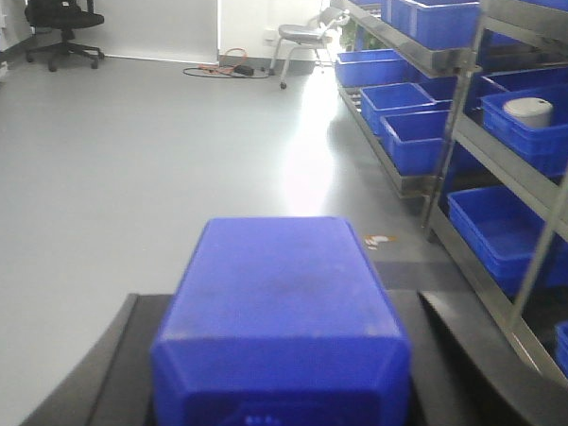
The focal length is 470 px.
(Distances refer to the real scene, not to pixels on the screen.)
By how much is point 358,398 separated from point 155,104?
3.333 metres

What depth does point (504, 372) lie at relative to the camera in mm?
76

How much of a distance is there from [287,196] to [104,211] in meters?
0.833

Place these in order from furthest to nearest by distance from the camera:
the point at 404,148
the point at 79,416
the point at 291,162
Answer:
the point at 291,162
the point at 404,148
the point at 79,416

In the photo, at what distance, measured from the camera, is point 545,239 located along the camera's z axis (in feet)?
4.035

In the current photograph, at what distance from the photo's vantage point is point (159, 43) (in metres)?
4.051

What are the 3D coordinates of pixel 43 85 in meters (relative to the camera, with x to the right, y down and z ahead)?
(-1.735, -0.925, 3.350)

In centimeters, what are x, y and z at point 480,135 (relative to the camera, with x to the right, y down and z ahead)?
(67.3, -26.7, 161.2)

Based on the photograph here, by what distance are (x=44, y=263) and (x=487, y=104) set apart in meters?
1.641

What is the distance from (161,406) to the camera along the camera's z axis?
0.234 feet

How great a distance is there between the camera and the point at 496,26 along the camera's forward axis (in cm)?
143.6

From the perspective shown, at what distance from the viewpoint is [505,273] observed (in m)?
1.531

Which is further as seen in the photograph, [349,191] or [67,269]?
[349,191]

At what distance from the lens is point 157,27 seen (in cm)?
398.9

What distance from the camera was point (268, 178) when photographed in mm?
2410

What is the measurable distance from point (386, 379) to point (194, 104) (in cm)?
335.1

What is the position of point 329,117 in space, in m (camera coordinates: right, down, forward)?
(0.313, -0.663, 3.220)

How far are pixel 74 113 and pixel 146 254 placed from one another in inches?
62.75

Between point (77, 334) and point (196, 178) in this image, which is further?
point (196, 178)

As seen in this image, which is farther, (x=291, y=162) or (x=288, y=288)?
(x=291, y=162)

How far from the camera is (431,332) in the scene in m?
0.091

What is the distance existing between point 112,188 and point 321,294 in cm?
226.7

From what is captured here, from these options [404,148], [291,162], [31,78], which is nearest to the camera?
[404,148]
